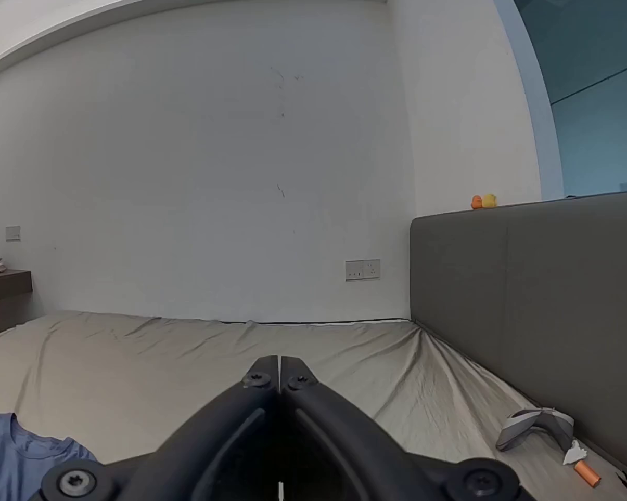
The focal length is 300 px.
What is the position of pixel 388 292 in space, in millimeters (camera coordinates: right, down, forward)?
(385, 213, 1470)

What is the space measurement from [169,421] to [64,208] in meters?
1.451

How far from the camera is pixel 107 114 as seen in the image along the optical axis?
1272 millimetres

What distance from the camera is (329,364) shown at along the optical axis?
37.66 inches

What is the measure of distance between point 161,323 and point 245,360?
59.7 centimetres

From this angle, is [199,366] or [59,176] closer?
[199,366]

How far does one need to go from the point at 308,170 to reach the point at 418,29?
91.8cm

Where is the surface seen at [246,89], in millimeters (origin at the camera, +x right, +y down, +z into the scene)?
(-333, -836, 1348)

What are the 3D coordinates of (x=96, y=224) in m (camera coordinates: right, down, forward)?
(-1.174, -0.130, 1.309)

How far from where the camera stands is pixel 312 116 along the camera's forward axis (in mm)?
1389

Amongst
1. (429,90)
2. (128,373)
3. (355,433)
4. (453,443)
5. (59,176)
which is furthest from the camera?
(59,176)

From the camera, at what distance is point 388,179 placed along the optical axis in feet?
4.729

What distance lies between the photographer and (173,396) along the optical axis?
2.265 ft

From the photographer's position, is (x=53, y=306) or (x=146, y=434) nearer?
(x=146, y=434)

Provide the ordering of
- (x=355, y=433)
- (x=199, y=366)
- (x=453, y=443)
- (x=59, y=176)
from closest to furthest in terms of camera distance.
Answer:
(x=355, y=433), (x=453, y=443), (x=199, y=366), (x=59, y=176)

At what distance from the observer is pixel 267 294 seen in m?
1.417

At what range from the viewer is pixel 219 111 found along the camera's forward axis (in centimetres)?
134.3

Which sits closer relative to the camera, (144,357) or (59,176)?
(144,357)

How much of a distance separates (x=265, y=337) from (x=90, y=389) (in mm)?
730

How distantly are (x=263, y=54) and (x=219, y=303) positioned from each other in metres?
1.342

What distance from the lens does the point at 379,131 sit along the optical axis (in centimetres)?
142.4

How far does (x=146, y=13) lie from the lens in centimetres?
123.4

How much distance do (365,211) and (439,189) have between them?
382mm
